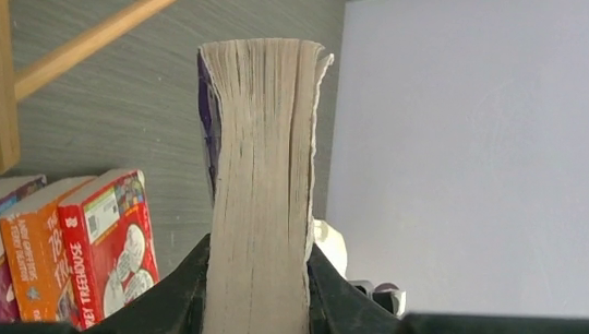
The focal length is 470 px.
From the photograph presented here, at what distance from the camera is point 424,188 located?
0.796m

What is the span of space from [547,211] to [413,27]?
36.9cm

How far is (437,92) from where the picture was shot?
805mm

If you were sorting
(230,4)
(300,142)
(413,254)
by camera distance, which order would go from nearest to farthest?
(300,142), (230,4), (413,254)

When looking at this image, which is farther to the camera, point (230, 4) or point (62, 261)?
point (230, 4)

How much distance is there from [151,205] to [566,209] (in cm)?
58.2

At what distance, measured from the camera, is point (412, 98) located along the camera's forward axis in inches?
32.46

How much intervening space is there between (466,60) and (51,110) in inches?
25.21

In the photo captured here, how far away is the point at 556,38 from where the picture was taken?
73.2 centimetres

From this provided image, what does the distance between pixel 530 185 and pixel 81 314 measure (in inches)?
25.48

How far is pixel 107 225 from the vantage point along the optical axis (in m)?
0.367

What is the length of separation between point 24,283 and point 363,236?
2.053 ft

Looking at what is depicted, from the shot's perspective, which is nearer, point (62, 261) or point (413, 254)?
point (62, 261)

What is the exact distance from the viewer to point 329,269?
0.109 m

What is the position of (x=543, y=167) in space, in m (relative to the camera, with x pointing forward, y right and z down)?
(0.718, 0.367, 0.002)

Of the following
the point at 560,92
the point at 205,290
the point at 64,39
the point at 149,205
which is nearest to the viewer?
the point at 205,290

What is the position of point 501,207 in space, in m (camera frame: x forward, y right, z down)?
(0.738, 0.315, 0.063)

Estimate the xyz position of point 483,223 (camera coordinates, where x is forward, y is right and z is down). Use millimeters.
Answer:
(748, 293, 88)

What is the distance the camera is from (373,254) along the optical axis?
32.39 inches

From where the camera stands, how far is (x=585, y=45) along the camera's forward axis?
71.3 centimetres

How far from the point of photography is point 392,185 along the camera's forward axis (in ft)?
2.699

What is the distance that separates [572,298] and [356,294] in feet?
2.351

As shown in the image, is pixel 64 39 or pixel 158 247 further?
pixel 158 247
